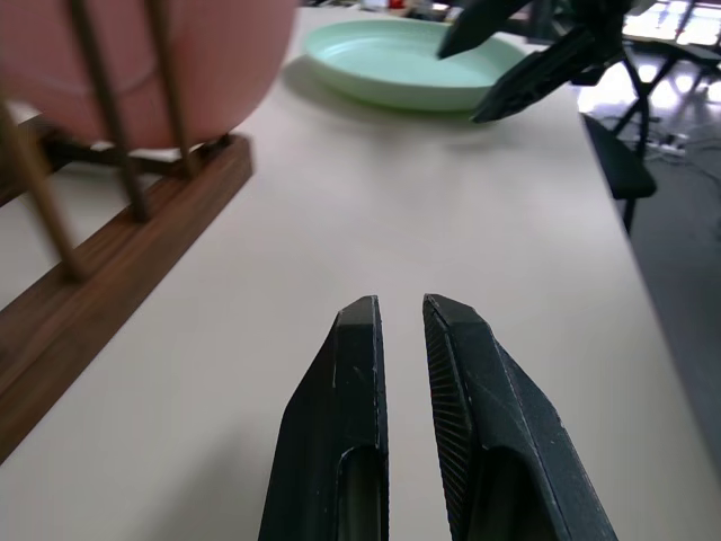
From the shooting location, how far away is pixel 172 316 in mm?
172

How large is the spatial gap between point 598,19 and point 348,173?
0.172m

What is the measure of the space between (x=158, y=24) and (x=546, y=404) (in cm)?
19.0

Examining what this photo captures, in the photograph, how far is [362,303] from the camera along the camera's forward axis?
92 millimetres

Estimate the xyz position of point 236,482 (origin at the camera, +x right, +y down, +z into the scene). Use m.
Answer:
(-0.035, 0.059, 0.125)

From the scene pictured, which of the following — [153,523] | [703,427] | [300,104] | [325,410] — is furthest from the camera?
[300,104]

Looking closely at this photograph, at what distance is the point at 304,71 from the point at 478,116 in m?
0.165

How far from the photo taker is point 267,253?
205 millimetres

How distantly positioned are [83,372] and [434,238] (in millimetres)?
157

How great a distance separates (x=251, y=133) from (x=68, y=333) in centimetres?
19.1

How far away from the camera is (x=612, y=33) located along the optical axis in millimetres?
262

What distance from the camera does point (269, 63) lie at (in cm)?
20.9

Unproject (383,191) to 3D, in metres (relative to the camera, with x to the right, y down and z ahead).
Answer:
(0.012, -0.046, 0.251)

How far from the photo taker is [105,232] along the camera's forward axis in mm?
180

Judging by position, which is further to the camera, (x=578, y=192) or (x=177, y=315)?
(x=578, y=192)

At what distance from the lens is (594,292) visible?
202 millimetres

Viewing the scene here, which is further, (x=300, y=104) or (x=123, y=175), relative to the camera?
(x=300, y=104)

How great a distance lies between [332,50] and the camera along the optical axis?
1.393 feet

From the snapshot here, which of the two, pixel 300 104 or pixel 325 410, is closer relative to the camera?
pixel 325 410

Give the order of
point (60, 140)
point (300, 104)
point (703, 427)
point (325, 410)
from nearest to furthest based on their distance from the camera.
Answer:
point (325, 410) → point (703, 427) → point (60, 140) → point (300, 104)

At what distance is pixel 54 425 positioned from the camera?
13.5 centimetres

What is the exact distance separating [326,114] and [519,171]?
14.5 centimetres

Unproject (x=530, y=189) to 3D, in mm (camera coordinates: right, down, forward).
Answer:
(101, -50, 266)
